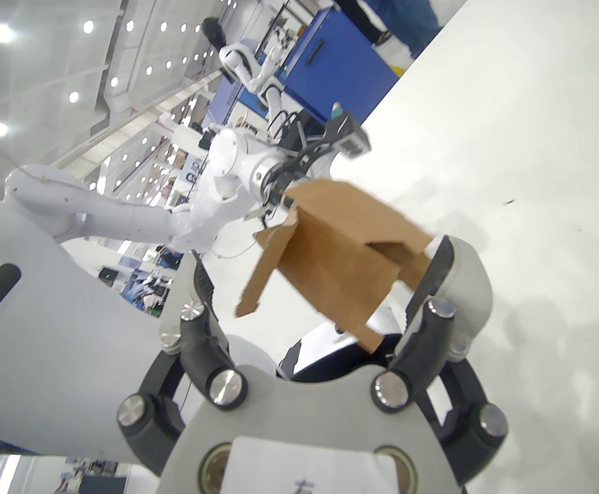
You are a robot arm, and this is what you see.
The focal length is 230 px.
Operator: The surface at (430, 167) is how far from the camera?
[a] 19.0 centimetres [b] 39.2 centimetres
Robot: b
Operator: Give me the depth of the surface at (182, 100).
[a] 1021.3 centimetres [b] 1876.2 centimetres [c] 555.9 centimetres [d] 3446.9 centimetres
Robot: c
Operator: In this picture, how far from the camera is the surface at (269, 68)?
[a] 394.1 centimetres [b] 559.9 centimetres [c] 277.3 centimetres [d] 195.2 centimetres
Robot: d
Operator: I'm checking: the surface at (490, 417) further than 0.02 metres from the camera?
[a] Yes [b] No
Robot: a
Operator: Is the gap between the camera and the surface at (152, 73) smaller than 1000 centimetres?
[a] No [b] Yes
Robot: b
